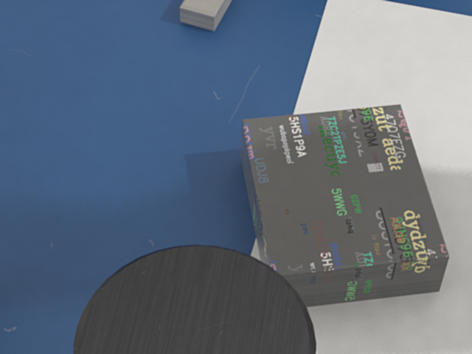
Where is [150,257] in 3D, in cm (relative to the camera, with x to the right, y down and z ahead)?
(-2.5, 2.3, 31.1)

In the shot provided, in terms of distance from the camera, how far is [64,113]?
1.701 feet

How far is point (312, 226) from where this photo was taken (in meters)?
0.444

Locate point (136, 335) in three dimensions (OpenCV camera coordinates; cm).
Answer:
(-2.7, 4.3, 29.5)

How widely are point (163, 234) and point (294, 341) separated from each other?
7.39 inches

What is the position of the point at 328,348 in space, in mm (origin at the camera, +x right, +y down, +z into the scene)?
(38, 69, 440)

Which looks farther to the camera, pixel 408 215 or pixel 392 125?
pixel 392 125

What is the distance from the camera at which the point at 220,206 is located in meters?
0.485

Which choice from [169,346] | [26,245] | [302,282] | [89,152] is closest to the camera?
[169,346]

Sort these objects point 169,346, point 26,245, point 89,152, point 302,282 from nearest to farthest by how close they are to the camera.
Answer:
point 169,346, point 302,282, point 26,245, point 89,152

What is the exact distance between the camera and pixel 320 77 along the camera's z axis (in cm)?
53.5

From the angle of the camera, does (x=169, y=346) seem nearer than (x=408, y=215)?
Yes

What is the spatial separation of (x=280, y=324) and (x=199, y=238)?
179 mm

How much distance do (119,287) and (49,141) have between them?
0.706 feet

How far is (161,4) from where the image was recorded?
567 mm

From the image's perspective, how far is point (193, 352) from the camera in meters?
0.292

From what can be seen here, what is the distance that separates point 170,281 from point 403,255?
0.508 ft

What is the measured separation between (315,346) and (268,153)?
0.594 feet

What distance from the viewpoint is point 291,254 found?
0.435 metres

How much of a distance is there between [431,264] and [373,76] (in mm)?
129

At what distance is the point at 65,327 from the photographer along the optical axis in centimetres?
44.5

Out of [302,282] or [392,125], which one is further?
[392,125]

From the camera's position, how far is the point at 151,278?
0.307 m
